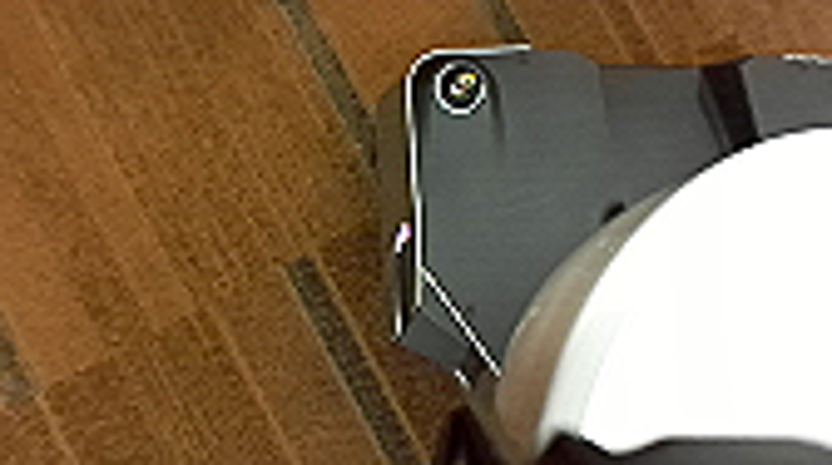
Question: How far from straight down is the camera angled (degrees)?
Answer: Roughly 9 deg

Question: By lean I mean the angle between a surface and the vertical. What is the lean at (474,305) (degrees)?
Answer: Roughly 87 deg

